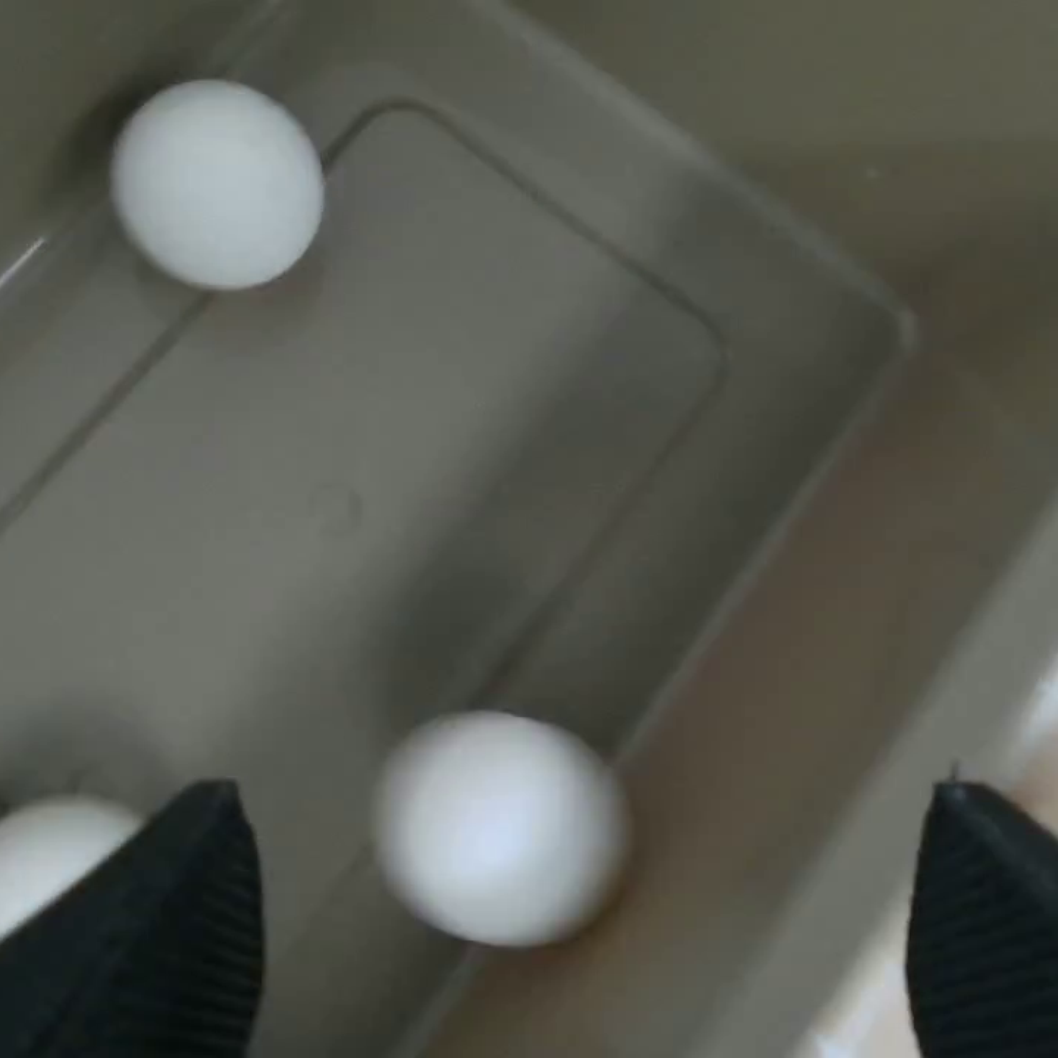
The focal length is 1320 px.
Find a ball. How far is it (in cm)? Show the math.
Pixel: (219, 185)
Edge pixels: (147, 255), (288, 114)
Size in pixels = sqrt((288 - 147)^2 + (255 - 114)^2) = 199 px
Real size ≈ 4.0 cm
Distance = focal length * real size / size in pixels = 1320 * 4.0 / 199 = 26.5 cm
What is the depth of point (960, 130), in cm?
26.8
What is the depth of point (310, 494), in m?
0.278
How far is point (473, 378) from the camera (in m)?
0.290
